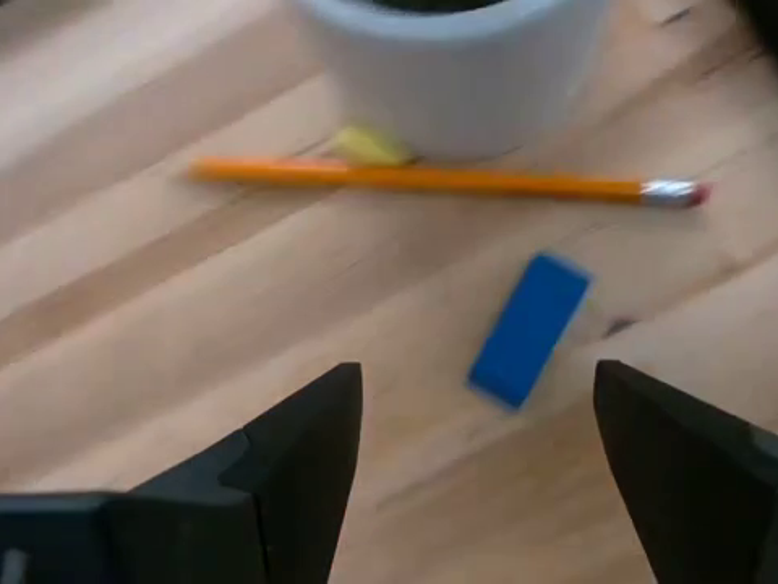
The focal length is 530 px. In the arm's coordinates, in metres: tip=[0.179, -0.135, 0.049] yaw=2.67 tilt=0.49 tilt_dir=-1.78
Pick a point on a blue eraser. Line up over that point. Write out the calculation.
Blue eraser: pixel (530, 330)
Spot straight below the gripper: (494, 371)
Offset right in the image ≈ 0.011 m
Offset up in the image ≈ 0.014 m
Image right, in the arm's axes = (cos(yaw), sin(yaw)) = (cos(2.67), sin(2.67)) = (-0.891, 0.454)
Image up, in the arm's axes = (-sin(yaw), cos(yaw)) = (-0.454, -0.891)
Move = offset right * image right + offset up * image up = 0.011 * (-0.891, 0.454) + 0.014 * (-0.454, -0.891) = (-0.016, -0.007) m
Target = tip + move = (0.179, -0.135) + (-0.016, -0.007) = (0.163, -0.142) m
Distance to move = sqrt((-0.016)^2 + (-0.007)^2) = 0.017 m
Lined up to begin with (within 0.02 m)? 0.017 < 0.02, so yes
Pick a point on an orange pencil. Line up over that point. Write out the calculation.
Orange pencil: pixel (441, 179)
Spot straight below the gripper: (494, 371)
Offset right in the image ≈ -0.017 m
Offset up in the image ≈ 0.063 m
Image right, in the arm's axes = (cos(yaw), sin(yaw)) = (cos(2.67), sin(2.67)) = (-0.891, 0.454)
Image up, in the arm's axes = (-sin(yaw), cos(yaw)) = (-0.454, -0.891)
Move = offset right * image right + offset up * image up = -0.017 * (-0.891, 0.454) + 0.063 * (-0.454, -0.891) = (-0.013, -0.064) m
Target = tip + move = (0.179, -0.135) + (-0.013, -0.064) = (0.166, -0.199) m
Distance to move = sqrt((-0.013)^2 + (-0.064)^2) = 0.065 m
Lined up to begin with (within 0.02 m)? 0.065 >= 0.02, so no
